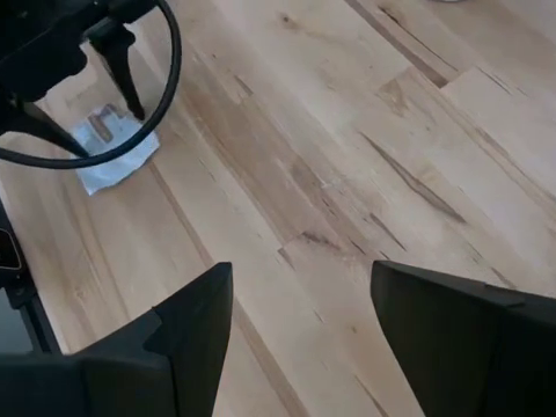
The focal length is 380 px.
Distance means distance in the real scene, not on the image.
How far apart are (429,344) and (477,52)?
304mm

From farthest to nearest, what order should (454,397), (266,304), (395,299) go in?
(266,304), (395,299), (454,397)

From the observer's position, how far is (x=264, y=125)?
317 mm

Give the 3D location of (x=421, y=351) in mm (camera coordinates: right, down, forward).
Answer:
(30, 30, 78)

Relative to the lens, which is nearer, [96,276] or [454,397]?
[454,397]

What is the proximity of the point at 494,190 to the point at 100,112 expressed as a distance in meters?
0.342

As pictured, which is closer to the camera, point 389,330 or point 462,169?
point 389,330

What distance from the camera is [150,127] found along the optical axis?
29.7 cm

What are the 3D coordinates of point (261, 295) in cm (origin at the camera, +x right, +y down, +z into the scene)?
(-1.3, 6.5, 27.7)

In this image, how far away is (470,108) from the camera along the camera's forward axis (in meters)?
0.291

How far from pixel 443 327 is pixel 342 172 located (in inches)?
9.05

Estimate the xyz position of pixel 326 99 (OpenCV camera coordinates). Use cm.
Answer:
(4.0, -9.1, 31.5)

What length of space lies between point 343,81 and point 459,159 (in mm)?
111

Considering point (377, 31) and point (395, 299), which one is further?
point (377, 31)

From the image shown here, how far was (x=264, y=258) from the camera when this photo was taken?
0.933ft

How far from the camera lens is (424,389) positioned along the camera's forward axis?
3.04 inches

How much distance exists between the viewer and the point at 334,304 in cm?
26.7

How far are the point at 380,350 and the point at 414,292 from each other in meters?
0.191

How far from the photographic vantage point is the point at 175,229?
11.93 inches

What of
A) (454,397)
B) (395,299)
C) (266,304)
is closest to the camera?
(454,397)

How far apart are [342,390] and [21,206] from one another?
0.317 m

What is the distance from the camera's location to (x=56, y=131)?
30.0 centimetres

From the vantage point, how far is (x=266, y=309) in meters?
0.273
